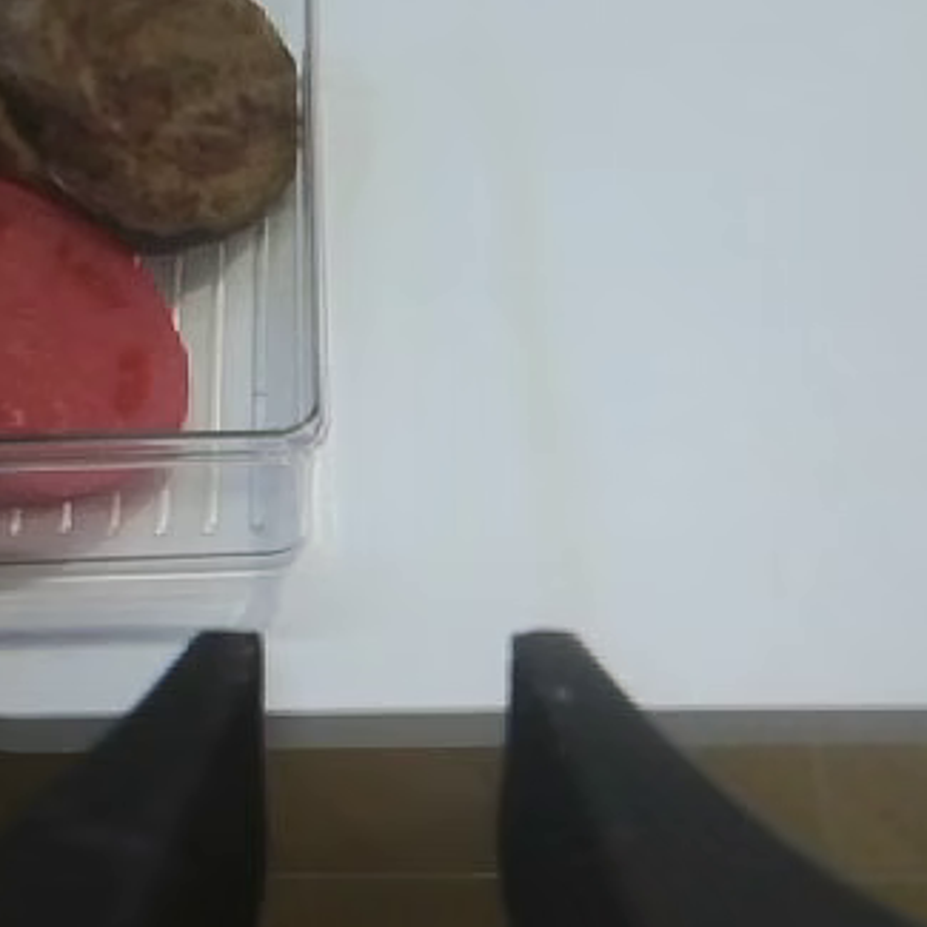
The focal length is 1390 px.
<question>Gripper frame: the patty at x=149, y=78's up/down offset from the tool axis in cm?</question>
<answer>up: 2.5 cm</answer>
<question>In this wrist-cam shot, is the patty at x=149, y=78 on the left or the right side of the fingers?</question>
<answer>left</answer>
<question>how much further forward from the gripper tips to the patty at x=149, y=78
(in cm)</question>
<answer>26.1 cm</answer>
